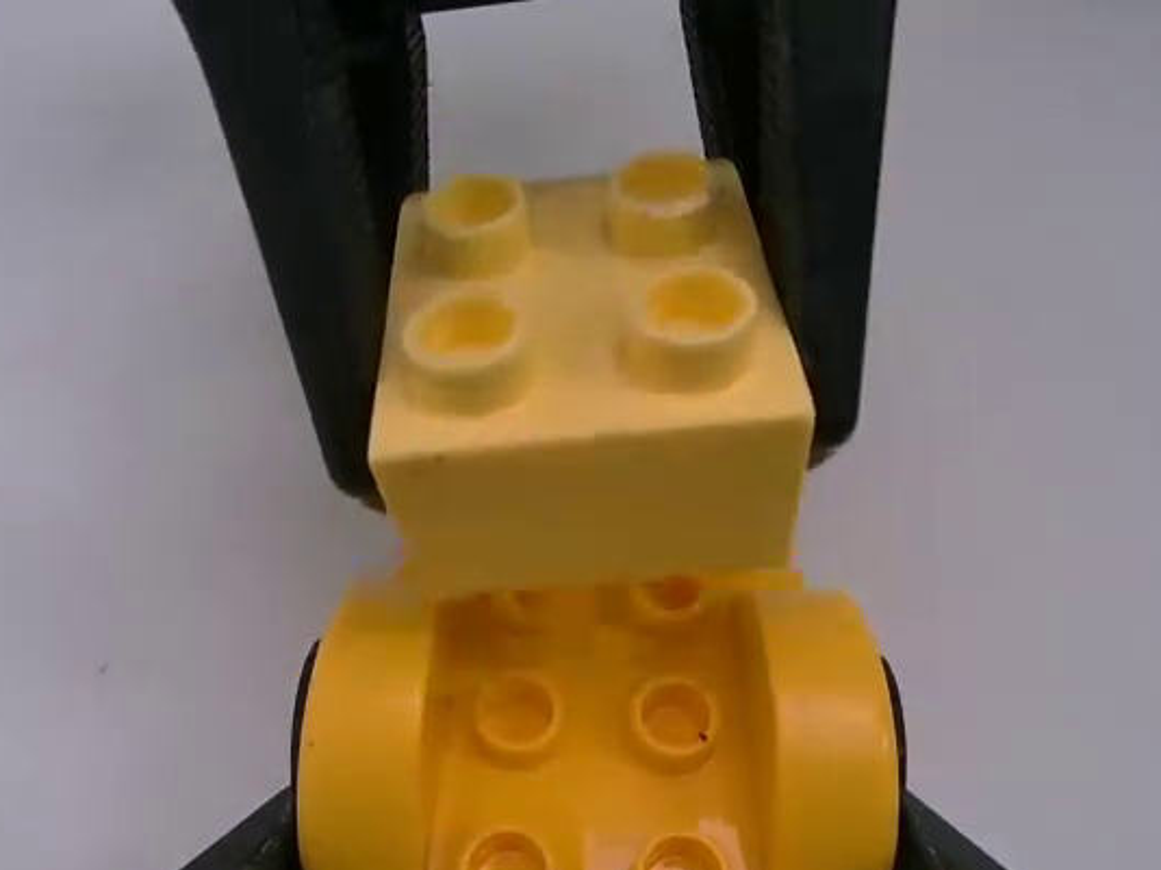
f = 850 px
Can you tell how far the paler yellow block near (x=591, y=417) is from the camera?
6.3 centimeters

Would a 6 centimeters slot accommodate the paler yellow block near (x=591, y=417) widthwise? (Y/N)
Y

